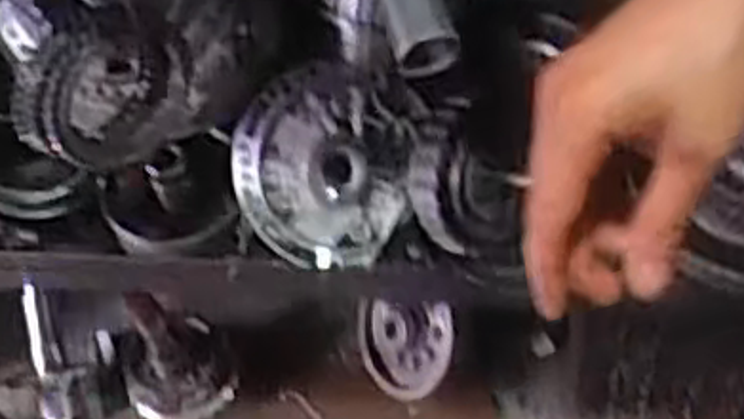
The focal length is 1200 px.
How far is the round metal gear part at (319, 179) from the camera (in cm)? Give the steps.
Edges: (322, 60), (322, 272)
Physical size ~ 19.9 cm
Size in the image = 272 - 60 = 212 px
Distance = focal length * physical size / size in the image = 1200 * 19.9 / 212 = 112.6 cm
